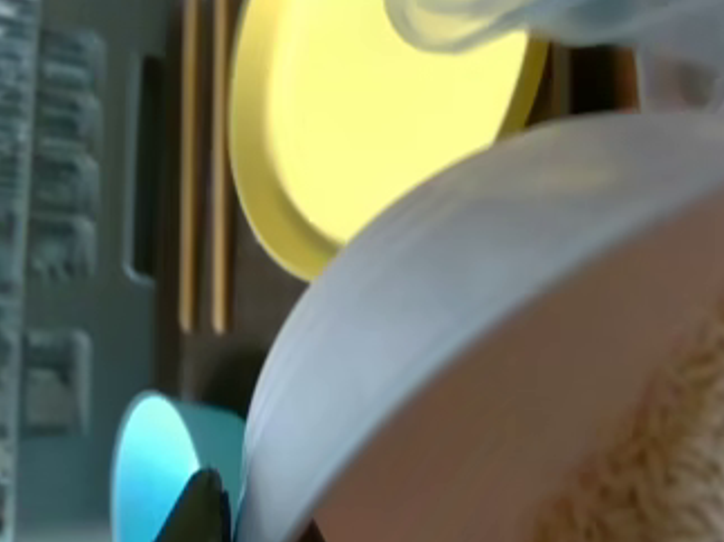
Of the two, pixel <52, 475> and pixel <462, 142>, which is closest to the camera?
pixel <462, 142>
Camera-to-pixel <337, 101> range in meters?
0.320
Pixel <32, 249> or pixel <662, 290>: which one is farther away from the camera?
pixel <32, 249>
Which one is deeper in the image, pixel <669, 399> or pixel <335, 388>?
pixel <669, 399>
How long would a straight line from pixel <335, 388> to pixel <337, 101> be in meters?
0.259
